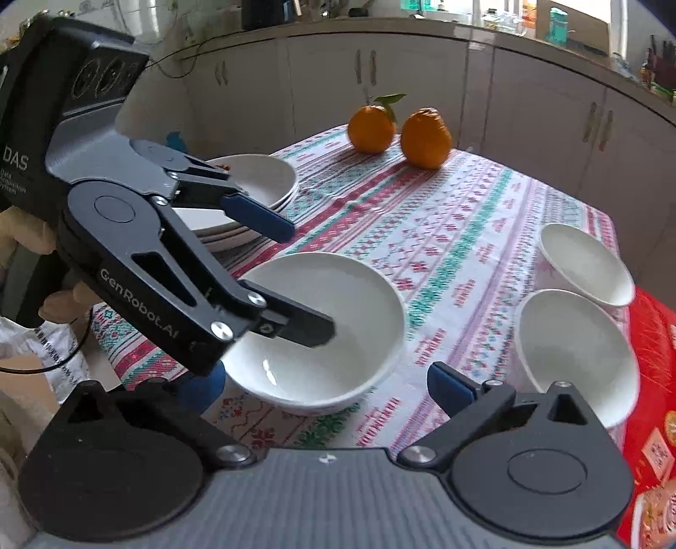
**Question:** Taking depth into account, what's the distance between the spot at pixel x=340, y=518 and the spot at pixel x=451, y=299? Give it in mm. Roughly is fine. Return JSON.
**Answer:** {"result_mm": 241}

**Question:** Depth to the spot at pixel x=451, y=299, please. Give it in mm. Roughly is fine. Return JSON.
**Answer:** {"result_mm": 256}

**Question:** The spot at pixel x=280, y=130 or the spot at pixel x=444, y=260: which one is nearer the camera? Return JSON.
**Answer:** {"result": "spot at pixel x=444, y=260"}

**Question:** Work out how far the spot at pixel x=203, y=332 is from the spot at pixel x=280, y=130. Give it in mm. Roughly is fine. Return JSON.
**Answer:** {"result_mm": 1510}

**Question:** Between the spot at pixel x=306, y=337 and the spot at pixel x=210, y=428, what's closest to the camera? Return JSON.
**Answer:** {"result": "spot at pixel x=210, y=428"}

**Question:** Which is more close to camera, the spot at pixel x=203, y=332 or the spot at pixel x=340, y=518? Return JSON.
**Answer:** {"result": "spot at pixel x=340, y=518"}

